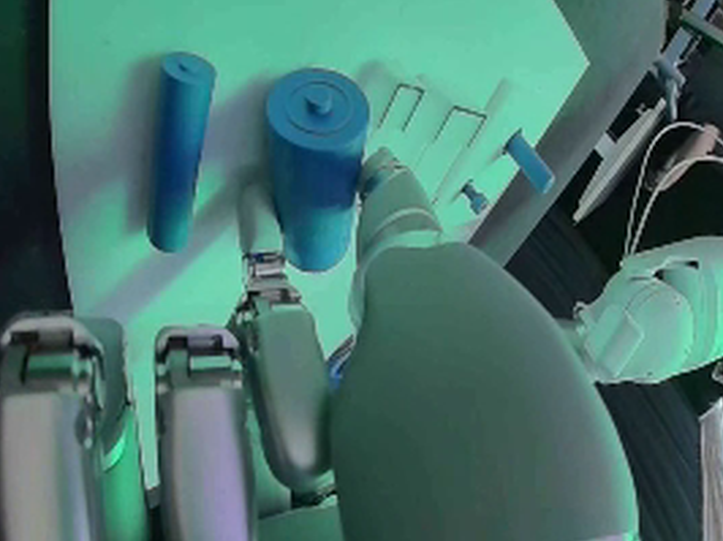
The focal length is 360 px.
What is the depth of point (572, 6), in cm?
19.2
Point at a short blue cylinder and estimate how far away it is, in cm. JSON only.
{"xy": [316, 120], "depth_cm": 10.5}
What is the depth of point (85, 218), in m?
0.095
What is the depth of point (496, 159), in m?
0.261
